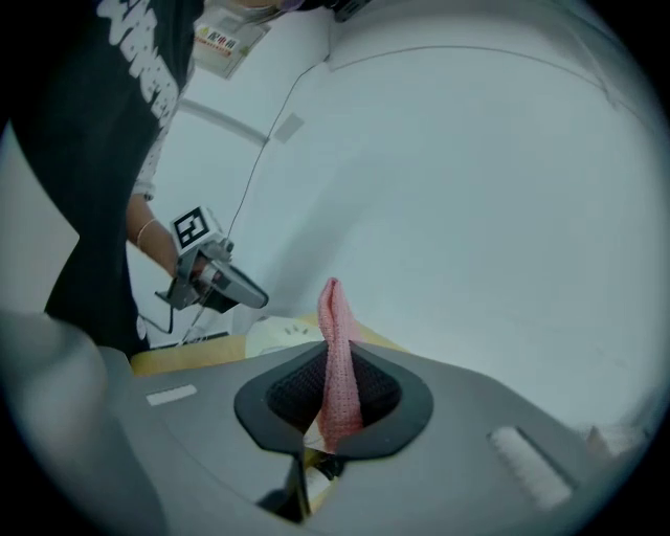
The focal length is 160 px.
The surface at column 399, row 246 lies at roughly 0.479 m from the camera.
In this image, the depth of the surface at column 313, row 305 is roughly 0.674 m.
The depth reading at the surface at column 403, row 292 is 0.468 m.
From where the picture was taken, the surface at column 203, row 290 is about 0.215 m away.
